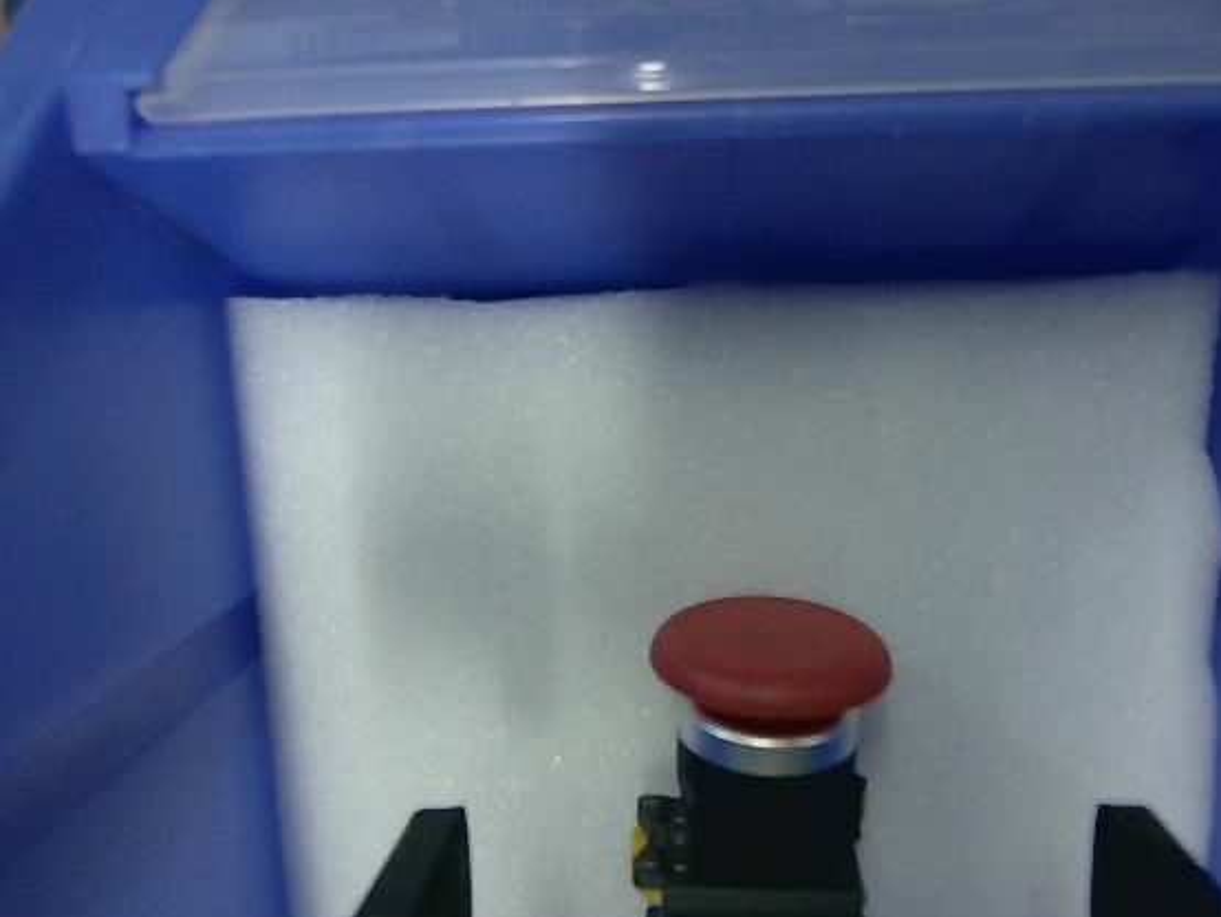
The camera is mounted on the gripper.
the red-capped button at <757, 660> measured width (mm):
37
